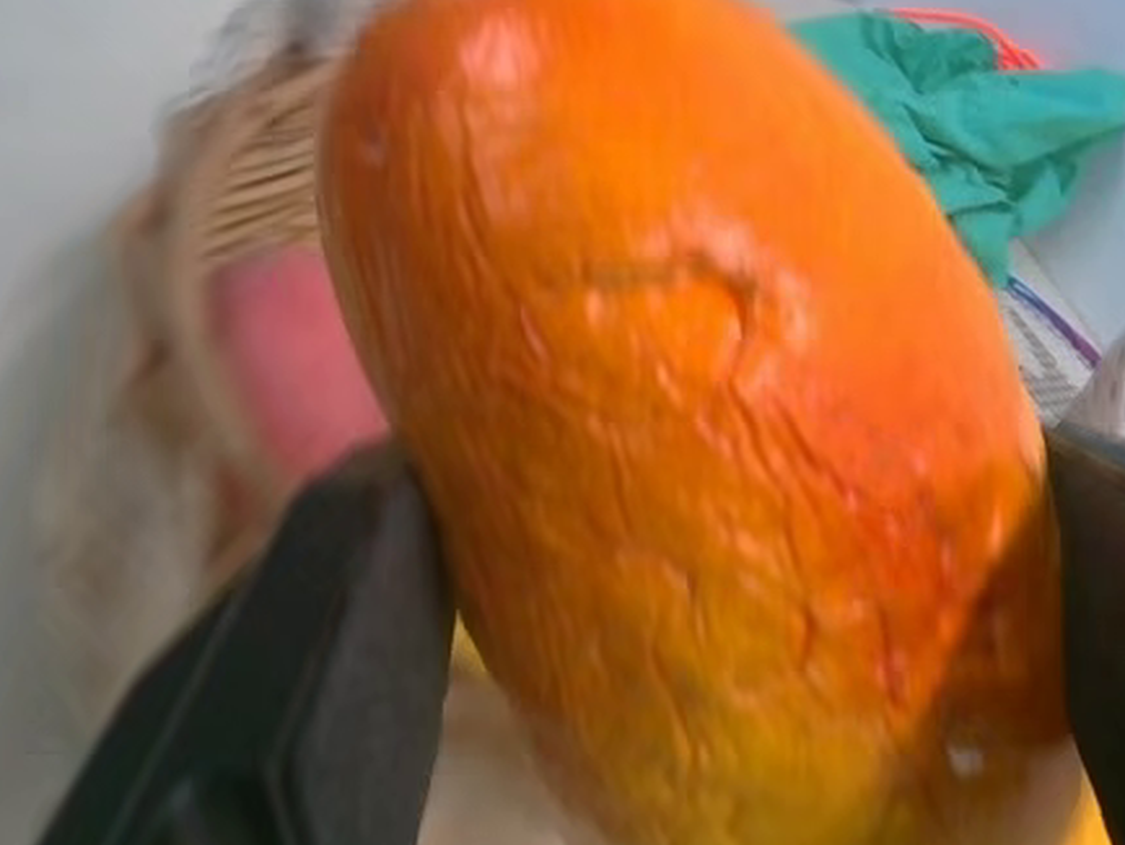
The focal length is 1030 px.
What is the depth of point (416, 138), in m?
0.077
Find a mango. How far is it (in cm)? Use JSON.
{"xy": [688, 462], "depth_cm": 7.3}
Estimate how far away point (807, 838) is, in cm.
7.7
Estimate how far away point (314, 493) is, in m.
0.077
